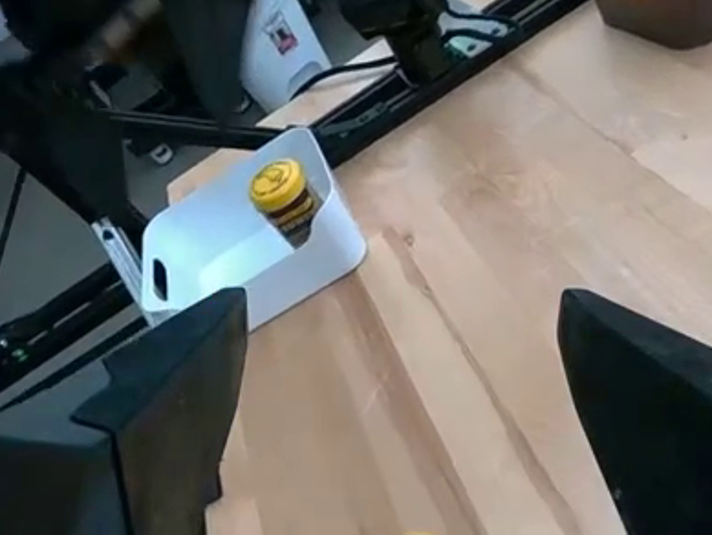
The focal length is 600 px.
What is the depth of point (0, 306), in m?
2.561
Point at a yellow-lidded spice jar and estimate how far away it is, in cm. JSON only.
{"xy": [284, 198], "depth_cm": 46.6}
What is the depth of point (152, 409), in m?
0.064
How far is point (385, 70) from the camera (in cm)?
71.2
